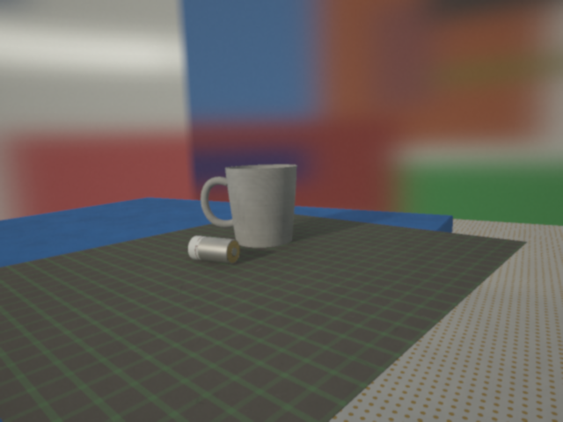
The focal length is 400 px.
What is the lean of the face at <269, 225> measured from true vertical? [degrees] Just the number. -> 6
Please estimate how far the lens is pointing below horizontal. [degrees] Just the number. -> 9
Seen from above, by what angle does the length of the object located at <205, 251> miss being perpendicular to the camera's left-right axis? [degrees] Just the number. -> 62
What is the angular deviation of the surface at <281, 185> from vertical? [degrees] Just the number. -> 5
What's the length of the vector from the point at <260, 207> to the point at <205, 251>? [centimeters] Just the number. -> 8.8
